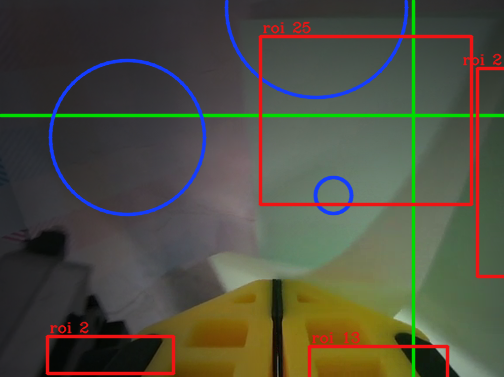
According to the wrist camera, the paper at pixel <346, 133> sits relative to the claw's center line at 4.3 cm up.
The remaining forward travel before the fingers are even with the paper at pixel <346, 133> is 1.3 cm.
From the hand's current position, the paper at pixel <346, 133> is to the right.
